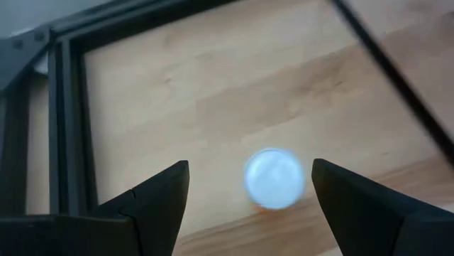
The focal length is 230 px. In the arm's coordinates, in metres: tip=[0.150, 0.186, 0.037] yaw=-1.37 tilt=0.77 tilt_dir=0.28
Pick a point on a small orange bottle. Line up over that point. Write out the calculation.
Small orange bottle: at (274, 178)
Where the gripper would land: (250, 170)
Error right in the picture ≈ 0.010 m
Error up in the picture ≈ -0.006 m
Picture right, in the arm's axes = (cos(yaw), sin(yaw)) = (cos(-1.37), sin(-1.37)) = (0.199, -0.980)
Picture up, in the arm's axes = (-sin(yaw), cos(yaw)) = (0.980, 0.199)
Move = error right × picture right + error up × picture up = 0.010 × (0.199, -0.980) + (-0.006) × (0.980, 0.199) = (-0.004, -0.011) m
New position = tip + move = (0.150, 0.186) + (-0.004, -0.011) = (0.146, 0.175) m
Distance to move = √((-0.004)² + (-0.011)²) = 0.012 m
Lined up already (within 0.02 m)? 0.012 < 0.02, so yes
